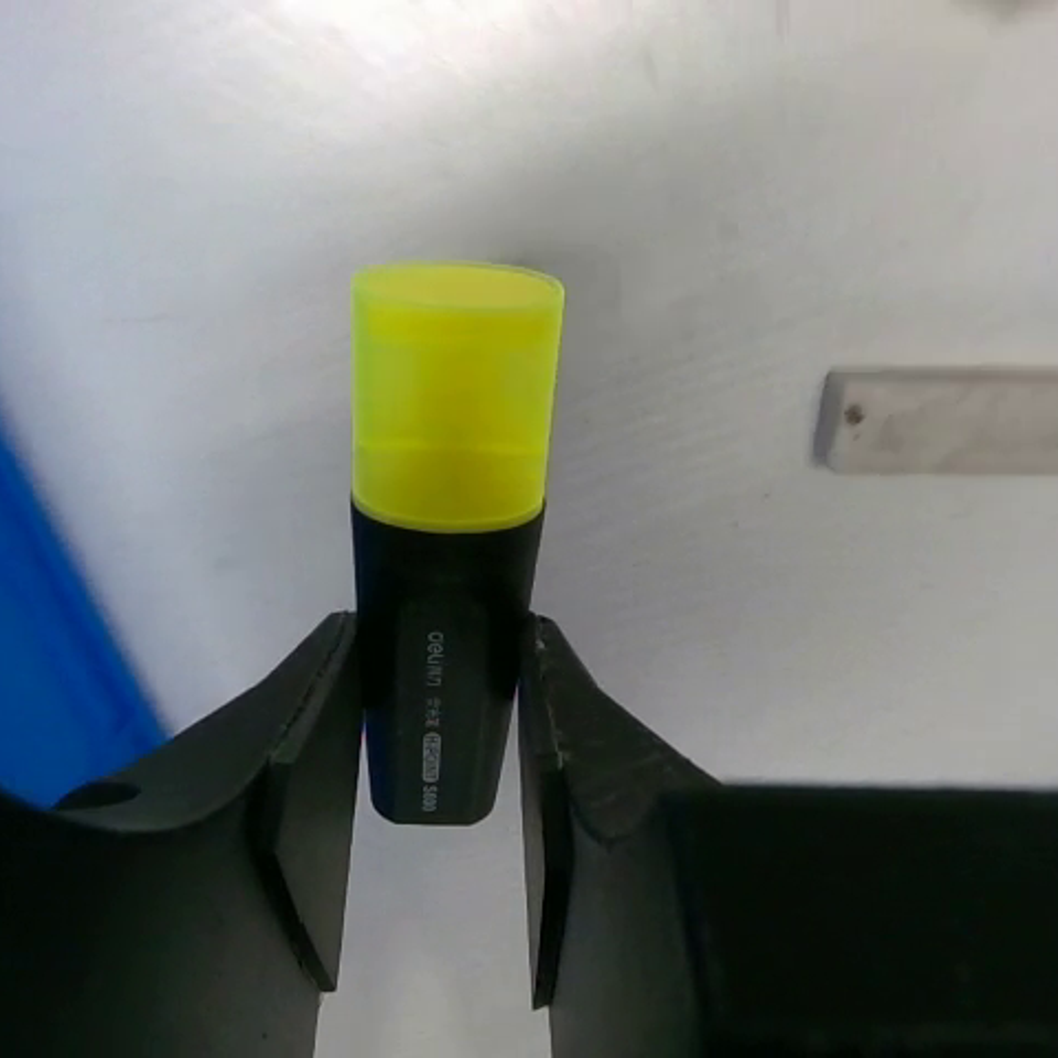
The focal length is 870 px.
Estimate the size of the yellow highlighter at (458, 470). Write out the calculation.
Physical size ≈ 9.2 cm
Endpoints: (458, 263), (458, 823)
Size in pixels = 823 − 263 = 560 px
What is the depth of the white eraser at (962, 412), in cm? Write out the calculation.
Physical size ≈ 2.1 cm
Endpoints: (962, 369), (962, 472)
Size in pixels = 472 − 369 = 103 px
Distance from the camera = focal length × physical size / size in pixels = 870 × 2.1 / 103 = 17.7 cm
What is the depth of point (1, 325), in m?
0.18
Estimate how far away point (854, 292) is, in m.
0.17
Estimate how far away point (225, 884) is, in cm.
6.3
